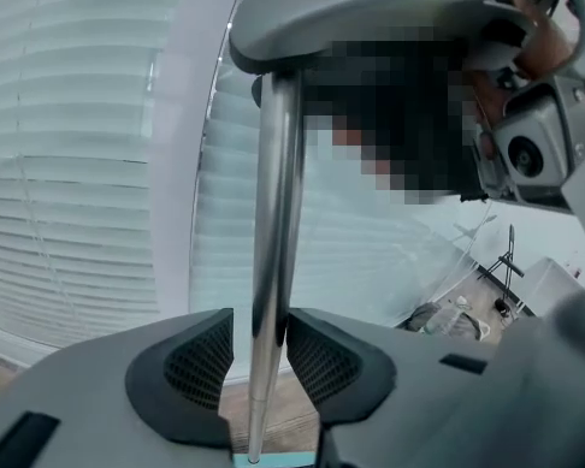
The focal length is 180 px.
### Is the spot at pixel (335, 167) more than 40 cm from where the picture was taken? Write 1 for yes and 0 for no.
0

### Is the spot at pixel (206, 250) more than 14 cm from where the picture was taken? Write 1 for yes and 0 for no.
1

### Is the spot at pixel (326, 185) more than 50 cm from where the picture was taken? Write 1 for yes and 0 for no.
0

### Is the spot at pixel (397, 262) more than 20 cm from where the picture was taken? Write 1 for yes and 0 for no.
1

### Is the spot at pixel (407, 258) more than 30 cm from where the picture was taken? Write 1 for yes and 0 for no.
1

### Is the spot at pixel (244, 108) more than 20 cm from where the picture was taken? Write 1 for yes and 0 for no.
0

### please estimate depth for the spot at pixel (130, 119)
Close to 8.4 cm.

